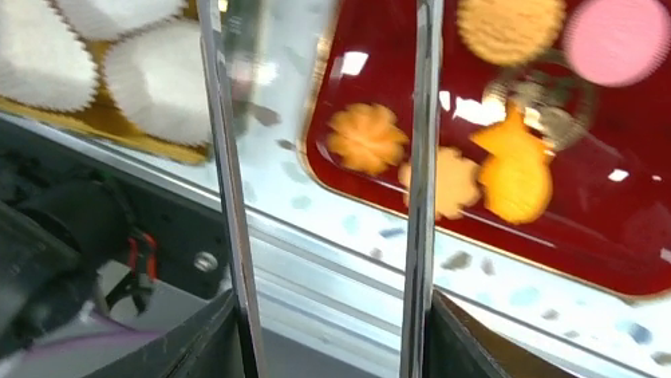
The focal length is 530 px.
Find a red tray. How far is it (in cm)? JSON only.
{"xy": [654, 182], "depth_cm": 28.8}
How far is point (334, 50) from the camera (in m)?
0.292
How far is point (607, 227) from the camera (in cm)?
30.5
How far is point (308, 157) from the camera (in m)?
0.313
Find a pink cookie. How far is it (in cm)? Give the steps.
Pixel: (618, 35)
Endpoints: (573, 15), (663, 60)
Size in the image = √((663 - 573)² + (60 - 15)²) = 101 px
True size ≈ 4.9 cm
Distance = focal length · true size / size in the image = 530 · 4.9 / 101 = 25.7 cm
